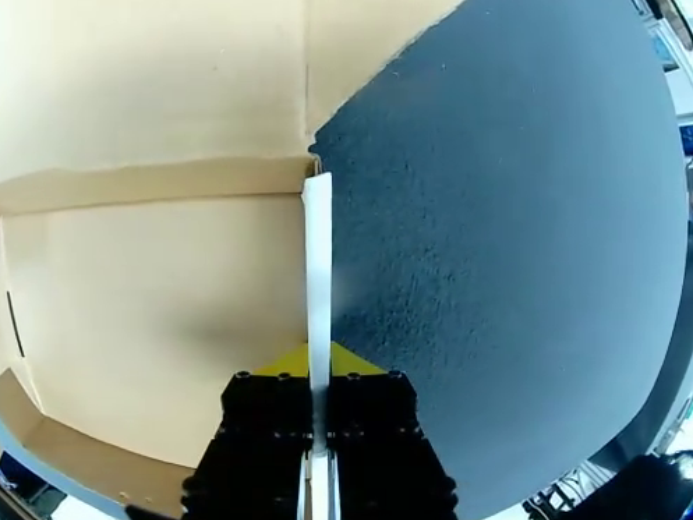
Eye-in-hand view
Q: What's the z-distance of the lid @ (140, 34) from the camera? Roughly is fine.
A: 3 in
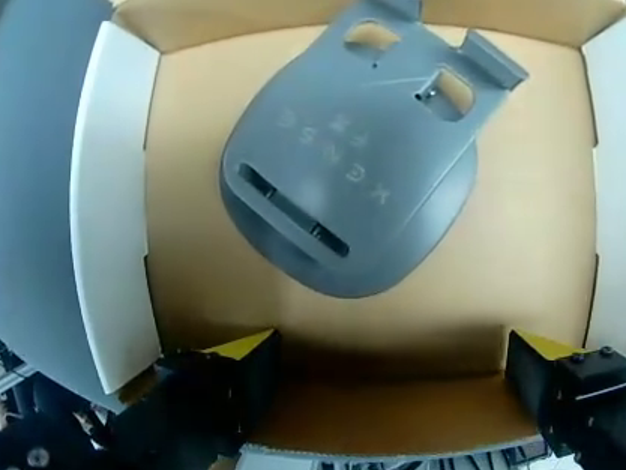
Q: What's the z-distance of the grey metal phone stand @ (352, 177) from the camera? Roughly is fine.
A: 4 in
